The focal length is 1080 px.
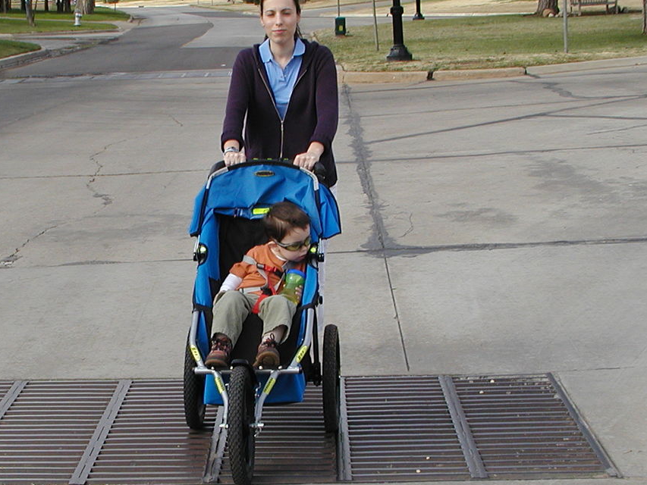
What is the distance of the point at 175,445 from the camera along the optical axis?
191 inches

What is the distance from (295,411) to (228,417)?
109 centimetres

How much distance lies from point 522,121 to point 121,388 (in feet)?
31.5

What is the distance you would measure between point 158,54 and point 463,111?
1883cm

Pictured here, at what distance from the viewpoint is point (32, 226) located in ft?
30.6

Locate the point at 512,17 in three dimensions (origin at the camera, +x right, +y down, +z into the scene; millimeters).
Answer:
(7144, -8564, 41717)

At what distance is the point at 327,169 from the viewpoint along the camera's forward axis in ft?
17.6

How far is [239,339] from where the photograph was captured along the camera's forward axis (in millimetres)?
4786

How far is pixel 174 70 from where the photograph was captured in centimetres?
2630

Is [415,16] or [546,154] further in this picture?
[415,16]

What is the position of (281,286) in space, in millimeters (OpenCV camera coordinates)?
(-188, 200, 4839)

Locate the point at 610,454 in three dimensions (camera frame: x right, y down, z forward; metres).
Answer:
(1.21, 0.90, 4.64)

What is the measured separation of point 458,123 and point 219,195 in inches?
385

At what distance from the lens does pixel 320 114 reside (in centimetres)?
532

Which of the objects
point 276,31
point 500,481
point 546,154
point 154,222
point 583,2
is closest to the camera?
point 500,481

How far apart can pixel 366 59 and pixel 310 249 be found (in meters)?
19.8

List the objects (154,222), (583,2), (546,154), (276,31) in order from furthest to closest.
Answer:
(583,2) > (546,154) > (154,222) > (276,31)

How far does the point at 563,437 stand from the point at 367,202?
5.25 meters

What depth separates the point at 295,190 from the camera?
5.05 m

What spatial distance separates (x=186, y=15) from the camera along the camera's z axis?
74373 mm

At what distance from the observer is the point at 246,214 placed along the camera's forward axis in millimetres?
5061

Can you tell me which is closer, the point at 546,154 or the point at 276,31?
the point at 276,31

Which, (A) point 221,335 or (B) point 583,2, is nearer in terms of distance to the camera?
(A) point 221,335
